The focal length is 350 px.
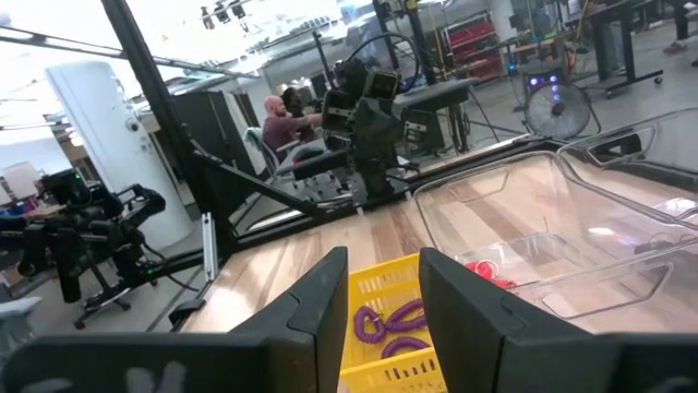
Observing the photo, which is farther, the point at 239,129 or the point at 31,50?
the point at 239,129

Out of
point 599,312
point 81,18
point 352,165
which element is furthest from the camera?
point 81,18

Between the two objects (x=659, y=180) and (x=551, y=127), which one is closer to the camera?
(x=659, y=180)

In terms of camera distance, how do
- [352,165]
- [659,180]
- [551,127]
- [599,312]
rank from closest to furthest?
1. [599,312]
2. [659,180]
3. [352,165]
4. [551,127]

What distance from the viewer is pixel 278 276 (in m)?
0.60

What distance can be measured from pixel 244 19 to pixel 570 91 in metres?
3.52

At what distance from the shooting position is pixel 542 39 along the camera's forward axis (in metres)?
4.16

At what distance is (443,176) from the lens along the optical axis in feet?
2.51

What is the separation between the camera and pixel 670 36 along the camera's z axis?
4.05m

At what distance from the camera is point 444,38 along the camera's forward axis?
422.9 centimetres

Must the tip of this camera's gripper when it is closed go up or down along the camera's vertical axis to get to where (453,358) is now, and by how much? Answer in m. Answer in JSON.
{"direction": "down", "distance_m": 0.017}

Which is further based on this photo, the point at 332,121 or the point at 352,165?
the point at 352,165

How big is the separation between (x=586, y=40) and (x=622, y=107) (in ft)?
3.71

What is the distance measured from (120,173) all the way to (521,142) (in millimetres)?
3980

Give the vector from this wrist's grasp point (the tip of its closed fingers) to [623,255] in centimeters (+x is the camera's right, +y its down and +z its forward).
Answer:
(27.2, 4.0, 25.4)

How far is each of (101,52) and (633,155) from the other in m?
4.67

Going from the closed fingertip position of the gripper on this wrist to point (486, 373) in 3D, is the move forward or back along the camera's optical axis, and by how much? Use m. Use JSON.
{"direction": "back", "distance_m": 0.045}

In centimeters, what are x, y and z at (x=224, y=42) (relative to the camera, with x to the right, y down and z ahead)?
(-148.9, -185.0, 413.7)

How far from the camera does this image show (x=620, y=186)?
50.0 centimetres

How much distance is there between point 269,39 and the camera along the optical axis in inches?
163.17

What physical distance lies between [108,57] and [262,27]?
65.82 inches

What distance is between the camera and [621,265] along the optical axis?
0.34m

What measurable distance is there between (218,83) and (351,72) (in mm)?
4174

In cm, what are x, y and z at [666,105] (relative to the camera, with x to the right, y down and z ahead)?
(285.3, -85.0, 316.4)

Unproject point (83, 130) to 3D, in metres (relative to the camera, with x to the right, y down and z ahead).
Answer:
(-2.601, -0.672, 3.407)

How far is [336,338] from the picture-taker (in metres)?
0.08

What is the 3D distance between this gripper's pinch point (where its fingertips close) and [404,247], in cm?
45.1
